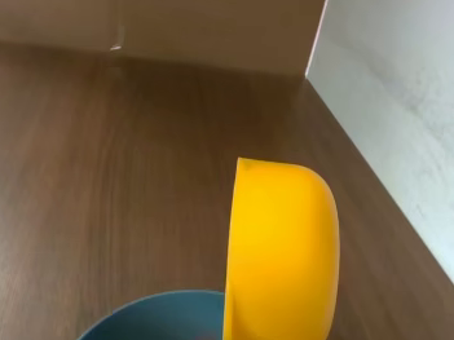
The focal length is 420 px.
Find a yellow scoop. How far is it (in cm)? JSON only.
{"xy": [283, 241], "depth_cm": 11.2}
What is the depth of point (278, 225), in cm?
11.3
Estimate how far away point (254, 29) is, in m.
0.88
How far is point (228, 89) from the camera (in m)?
0.83
